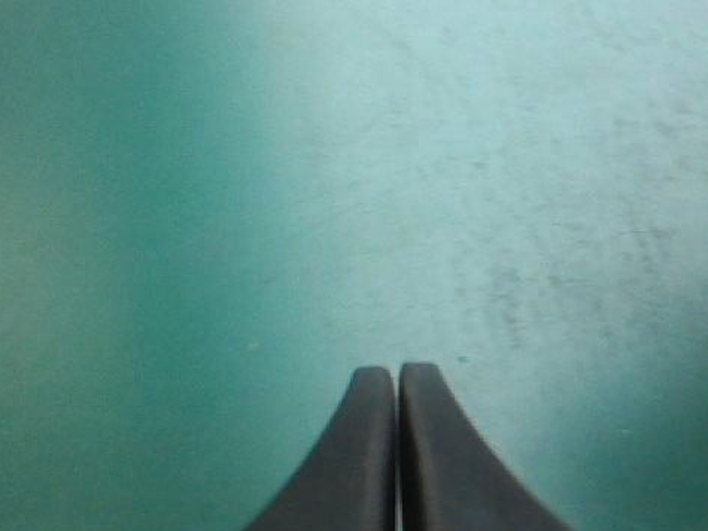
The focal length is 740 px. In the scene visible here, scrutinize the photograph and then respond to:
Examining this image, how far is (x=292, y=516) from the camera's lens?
7.7 cm

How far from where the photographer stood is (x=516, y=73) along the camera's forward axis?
35.5 centimetres

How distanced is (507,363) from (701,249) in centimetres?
10.2

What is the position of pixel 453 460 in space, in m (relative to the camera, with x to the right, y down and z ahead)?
(0.012, 0.023, 0.087)

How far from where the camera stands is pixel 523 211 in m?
0.324

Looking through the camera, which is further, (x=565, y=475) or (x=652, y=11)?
(x=652, y=11)

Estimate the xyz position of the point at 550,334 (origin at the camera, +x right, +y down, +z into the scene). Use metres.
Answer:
(0.081, 0.028, 0.301)

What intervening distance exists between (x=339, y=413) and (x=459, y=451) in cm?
1.9

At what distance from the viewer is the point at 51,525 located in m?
0.276

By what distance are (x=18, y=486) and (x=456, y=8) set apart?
290mm

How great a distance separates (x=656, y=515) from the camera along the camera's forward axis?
0.273 meters

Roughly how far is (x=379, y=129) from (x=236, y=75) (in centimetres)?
7.6

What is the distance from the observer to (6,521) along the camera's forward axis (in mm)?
277

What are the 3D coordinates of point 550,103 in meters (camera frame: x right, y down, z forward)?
(0.094, -0.078, 0.347)

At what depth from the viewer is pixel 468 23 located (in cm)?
36.8

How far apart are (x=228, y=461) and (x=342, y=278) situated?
0.279 ft

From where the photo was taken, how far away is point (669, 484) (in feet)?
0.908

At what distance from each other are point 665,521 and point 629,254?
10.7 centimetres

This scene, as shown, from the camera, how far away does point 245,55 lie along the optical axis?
0.363 m
